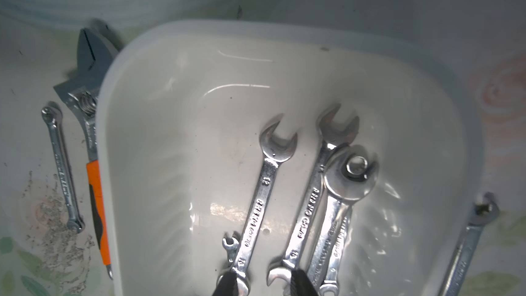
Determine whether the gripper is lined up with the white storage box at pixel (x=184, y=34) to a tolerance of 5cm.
no
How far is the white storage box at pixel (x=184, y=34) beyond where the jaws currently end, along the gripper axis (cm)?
Estimated 3.3cm.
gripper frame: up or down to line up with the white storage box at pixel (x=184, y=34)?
The gripper should go up.
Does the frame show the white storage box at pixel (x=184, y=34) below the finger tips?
No.
